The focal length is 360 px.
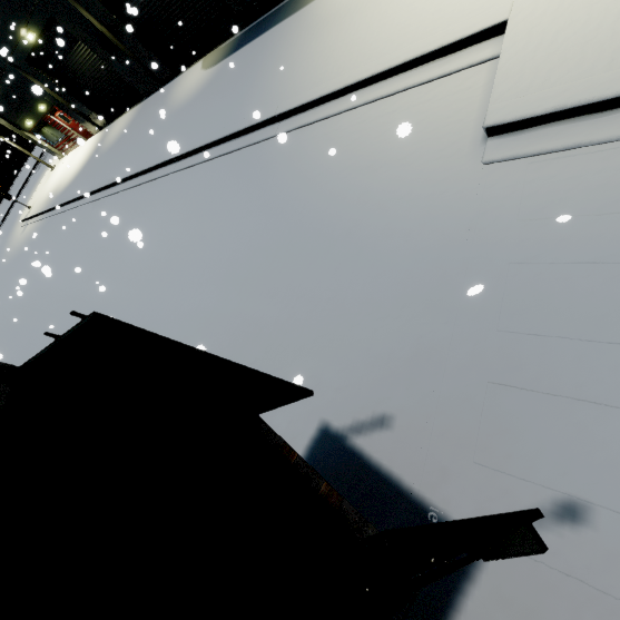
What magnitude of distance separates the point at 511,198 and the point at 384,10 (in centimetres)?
574

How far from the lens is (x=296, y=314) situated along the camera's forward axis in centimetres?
587

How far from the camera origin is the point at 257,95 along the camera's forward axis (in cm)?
953

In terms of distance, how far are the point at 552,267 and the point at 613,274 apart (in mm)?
506

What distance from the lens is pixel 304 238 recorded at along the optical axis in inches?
256

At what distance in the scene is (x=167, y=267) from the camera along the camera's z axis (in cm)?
943

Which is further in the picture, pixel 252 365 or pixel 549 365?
pixel 252 365

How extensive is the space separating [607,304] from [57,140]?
3271cm

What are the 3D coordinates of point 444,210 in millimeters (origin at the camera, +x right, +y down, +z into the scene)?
(1858, -1373, 4928)

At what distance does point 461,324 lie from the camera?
165 inches

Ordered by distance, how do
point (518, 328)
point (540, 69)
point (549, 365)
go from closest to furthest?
1. point (549, 365)
2. point (518, 328)
3. point (540, 69)

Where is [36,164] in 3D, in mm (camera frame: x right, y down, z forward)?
(-29639, -15793, 37684)

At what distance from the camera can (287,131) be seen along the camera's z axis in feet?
27.2

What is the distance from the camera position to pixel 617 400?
3.16m

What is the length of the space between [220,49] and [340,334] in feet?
43.9

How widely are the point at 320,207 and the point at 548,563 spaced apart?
5637mm

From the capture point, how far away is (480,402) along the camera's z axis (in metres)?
3.80

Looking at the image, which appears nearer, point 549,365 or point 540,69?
point 549,365

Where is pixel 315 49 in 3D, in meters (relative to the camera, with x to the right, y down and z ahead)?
(0.13, -6.32, 8.51)

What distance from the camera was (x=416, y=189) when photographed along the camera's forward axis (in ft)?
17.6

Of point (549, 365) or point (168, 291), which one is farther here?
point (168, 291)

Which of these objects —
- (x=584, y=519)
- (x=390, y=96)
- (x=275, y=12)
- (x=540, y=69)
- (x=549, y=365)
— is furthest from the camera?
(x=275, y=12)

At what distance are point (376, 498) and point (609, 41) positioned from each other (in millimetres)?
5891
